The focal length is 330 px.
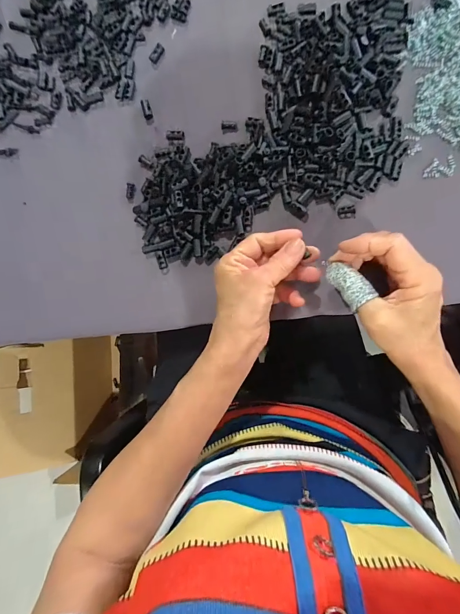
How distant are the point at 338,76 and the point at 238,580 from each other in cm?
39.5

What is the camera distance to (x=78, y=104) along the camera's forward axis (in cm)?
37.0

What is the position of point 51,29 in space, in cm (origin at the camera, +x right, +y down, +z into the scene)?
(-20.4, -31.6, 37.7)

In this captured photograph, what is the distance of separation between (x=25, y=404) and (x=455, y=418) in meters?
0.772

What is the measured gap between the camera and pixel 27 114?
37.9 centimetres

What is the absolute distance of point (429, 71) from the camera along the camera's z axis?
1.046 ft

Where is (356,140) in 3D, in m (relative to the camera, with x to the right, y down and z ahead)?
(0.124, -0.163, 0.323)

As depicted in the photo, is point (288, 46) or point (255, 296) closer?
point (255, 296)

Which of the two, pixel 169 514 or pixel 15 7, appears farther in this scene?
pixel 15 7

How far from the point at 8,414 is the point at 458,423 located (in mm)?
762

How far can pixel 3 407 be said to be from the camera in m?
0.663

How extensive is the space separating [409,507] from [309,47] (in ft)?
1.422

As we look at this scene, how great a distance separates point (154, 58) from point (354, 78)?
0.211 meters

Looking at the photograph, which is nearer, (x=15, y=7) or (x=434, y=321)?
(x=434, y=321)

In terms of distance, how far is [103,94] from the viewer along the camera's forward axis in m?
0.365

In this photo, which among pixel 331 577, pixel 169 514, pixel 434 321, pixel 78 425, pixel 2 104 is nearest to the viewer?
pixel 331 577

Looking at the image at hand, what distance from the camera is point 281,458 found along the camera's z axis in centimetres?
31.0

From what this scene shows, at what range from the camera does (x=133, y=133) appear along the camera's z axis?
1.192ft

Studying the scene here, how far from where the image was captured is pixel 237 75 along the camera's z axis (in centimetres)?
35.0

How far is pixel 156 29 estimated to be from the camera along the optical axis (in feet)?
1.183

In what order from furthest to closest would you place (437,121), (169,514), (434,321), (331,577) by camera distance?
1. (437,121)
2. (169,514)
3. (434,321)
4. (331,577)

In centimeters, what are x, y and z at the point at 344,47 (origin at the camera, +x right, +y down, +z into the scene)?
(10.7, -24.3, 31.0)

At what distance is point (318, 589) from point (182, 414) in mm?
139
